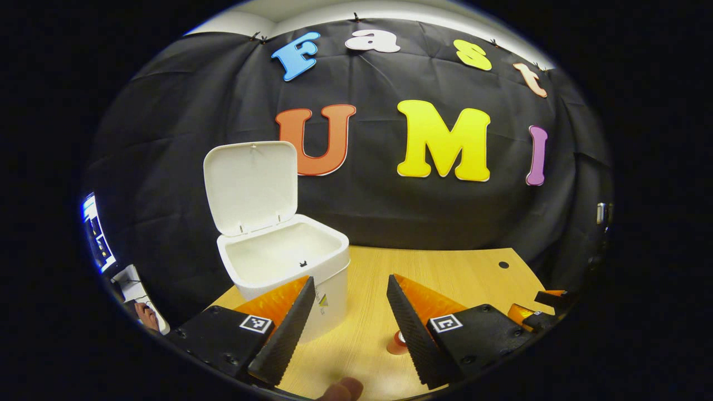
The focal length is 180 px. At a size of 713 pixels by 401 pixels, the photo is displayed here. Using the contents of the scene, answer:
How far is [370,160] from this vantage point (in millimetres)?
535

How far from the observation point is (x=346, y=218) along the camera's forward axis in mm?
613

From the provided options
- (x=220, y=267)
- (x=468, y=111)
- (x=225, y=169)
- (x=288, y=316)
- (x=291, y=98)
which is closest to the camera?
(x=288, y=316)

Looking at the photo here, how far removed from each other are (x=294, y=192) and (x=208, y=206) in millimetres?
535

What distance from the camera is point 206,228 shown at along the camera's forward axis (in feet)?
1.846

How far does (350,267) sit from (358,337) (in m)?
0.296

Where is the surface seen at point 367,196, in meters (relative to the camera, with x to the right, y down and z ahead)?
(0.038, -0.035, 0.574)

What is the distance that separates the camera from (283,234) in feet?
1.139

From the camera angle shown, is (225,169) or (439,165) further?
(439,165)

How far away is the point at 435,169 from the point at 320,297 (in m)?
0.498

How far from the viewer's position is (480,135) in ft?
1.444

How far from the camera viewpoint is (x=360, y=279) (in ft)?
1.696

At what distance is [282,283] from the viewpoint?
0.581 ft

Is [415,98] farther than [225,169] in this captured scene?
Yes

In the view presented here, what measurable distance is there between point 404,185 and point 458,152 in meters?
0.221

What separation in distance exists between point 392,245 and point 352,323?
36.4 centimetres

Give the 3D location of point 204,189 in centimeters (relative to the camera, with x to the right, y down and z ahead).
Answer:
(-62.9, -7.9, 54.0)

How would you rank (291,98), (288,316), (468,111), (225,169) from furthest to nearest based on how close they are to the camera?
(291,98) > (468,111) > (225,169) > (288,316)

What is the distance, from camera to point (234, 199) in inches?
10.38

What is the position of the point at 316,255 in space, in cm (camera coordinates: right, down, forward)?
(-8.3, 11.9, 35.5)

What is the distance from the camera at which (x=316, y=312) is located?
9.74 inches

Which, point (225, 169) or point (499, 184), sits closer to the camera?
point (225, 169)

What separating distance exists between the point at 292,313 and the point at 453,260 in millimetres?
645
